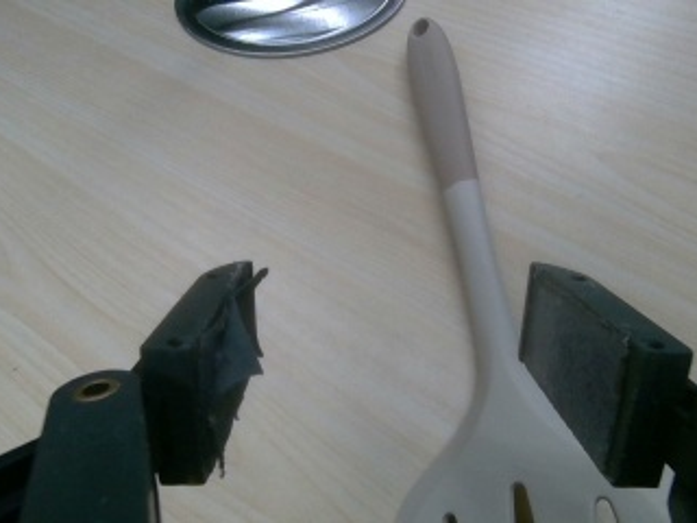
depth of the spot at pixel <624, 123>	22.2 cm
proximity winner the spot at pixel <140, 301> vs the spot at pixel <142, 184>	the spot at pixel <140, 301>
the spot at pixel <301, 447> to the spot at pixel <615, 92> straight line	22.1 cm
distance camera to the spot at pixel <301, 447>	15.6 cm
